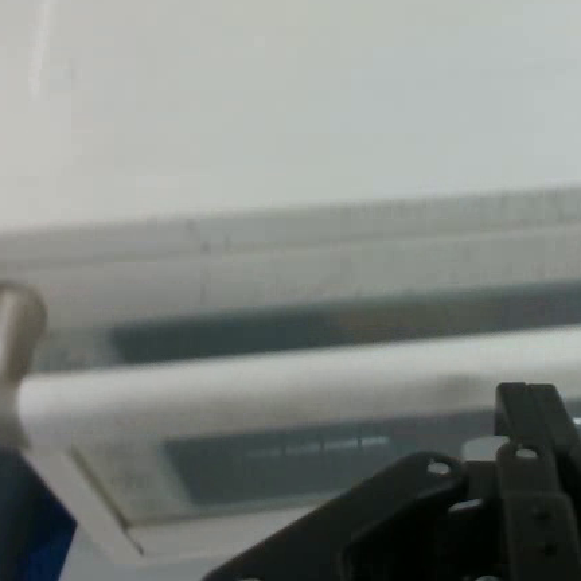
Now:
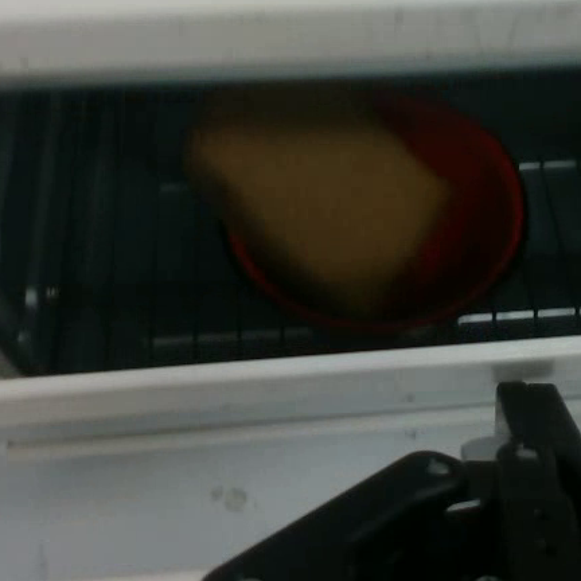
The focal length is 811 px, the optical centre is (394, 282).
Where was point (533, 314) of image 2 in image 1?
out of view
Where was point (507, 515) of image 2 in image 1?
on the gripper
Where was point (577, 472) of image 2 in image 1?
on the gripper
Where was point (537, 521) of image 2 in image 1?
on the gripper
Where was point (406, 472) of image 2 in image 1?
on the gripper
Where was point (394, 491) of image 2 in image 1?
on the gripper
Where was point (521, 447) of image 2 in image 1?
on the gripper
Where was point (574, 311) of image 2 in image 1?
out of view
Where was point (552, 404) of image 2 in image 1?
on the gripper
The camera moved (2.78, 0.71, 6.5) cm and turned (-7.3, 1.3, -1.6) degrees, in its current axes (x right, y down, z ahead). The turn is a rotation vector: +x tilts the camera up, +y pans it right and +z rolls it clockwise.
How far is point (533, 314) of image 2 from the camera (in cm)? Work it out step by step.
Match in image 1: out of view, so can't triangulate
Estimated depth ≈ 45.5 cm
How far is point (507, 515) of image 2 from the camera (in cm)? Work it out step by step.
Match in image 1: it moves with the camera, so can't triangulate
Estimated depth ≈ 11.4 cm
